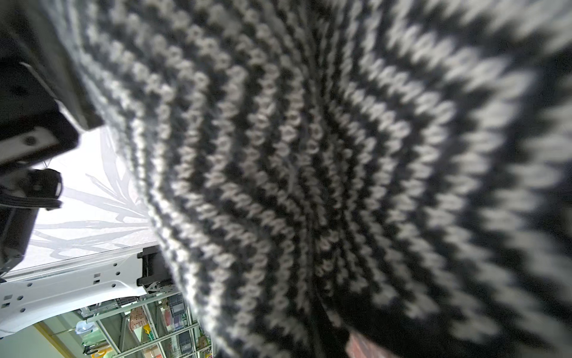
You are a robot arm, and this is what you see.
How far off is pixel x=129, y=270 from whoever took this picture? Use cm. 36.2 cm
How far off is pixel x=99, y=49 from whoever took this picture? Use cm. 4.9 cm
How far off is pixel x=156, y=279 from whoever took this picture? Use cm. 36.5 cm
